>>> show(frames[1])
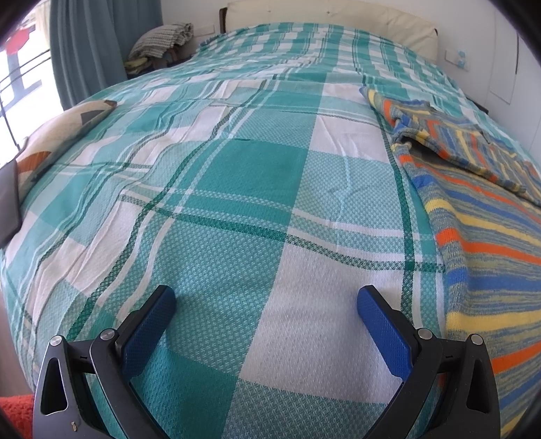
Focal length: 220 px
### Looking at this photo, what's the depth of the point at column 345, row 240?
113 mm.

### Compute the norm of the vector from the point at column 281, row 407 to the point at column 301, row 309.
45 mm.

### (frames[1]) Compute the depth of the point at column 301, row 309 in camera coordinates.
89 mm.

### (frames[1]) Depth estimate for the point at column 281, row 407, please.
61 mm.

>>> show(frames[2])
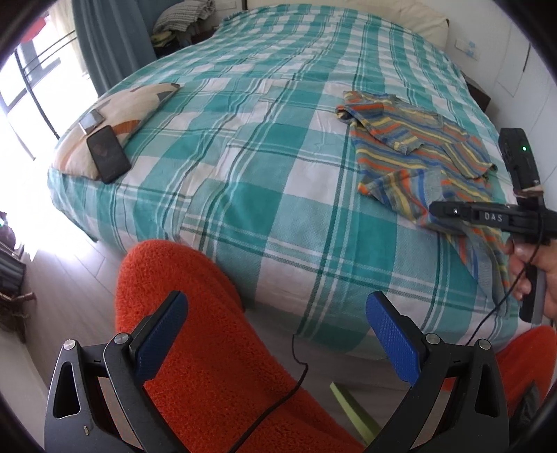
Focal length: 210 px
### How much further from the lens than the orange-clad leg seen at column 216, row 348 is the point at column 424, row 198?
101 mm.

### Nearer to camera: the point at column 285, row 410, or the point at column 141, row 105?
The point at column 285, row 410.

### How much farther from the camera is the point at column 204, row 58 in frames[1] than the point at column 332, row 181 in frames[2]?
774 mm.

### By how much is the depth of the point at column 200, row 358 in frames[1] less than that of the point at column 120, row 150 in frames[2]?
304 mm.

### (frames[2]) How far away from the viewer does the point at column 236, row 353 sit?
175 mm.

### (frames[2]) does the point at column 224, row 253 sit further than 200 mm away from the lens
Yes.

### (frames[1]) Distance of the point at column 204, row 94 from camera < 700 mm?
Yes.

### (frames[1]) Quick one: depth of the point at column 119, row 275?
100 mm.

